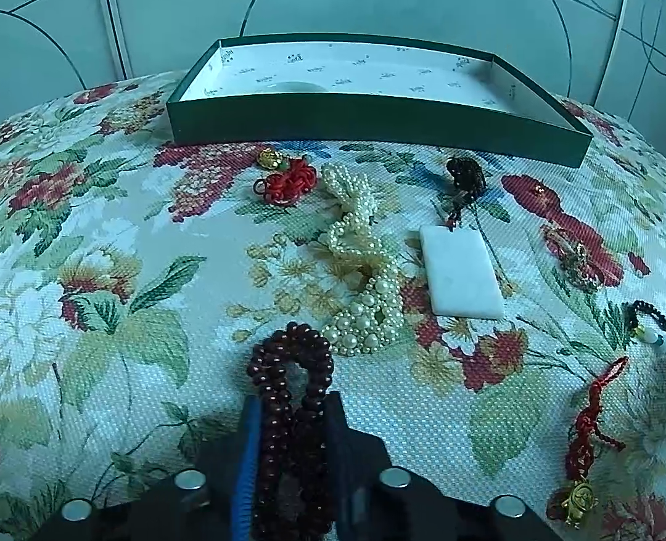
Pixel (195, 95) is at a depth of 11.2 inches.
The depth at pixel (73, 203) is 8.1 inches.
Between the white rectangular pendant at pixel (464, 273) and the dark brown beaded charm at pixel (464, 175), the one that comes first in depth is the white rectangular pendant.
The estimated depth of the flower-patterned tabletop at pixel (11, 302) from the camera is 5.9 inches.
The distance from the camera to the open green box at pixel (368, 125) is 9.7 inches.
When the gold charm at pixel (578, 503) and pixel (409, 289) are compared by distance to the camera, the closer is the gold charm at pixel (578, 503).
The distance separating the open green box at pixel (368, 125) and the gold charm at pixel (578, 503) is roughly 9.6 inches.
The Euclidean distance from the flower-patterned tabletop at pixel (11, 302) to the white rectangular pendant at pixel (464, 273) measures 9.2 inches.
